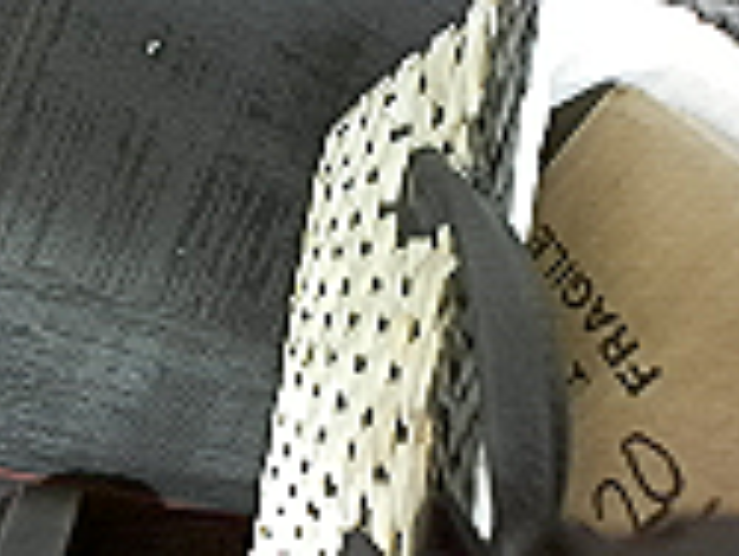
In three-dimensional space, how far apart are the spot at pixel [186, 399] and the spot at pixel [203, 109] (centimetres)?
28.7cm
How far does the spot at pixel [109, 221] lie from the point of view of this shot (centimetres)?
48.9cm
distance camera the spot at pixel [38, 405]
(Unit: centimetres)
48.9cm
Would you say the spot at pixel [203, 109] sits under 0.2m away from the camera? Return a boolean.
false
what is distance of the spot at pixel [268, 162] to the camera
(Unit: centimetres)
53.4cm
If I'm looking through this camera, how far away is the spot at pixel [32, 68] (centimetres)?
45.0cm
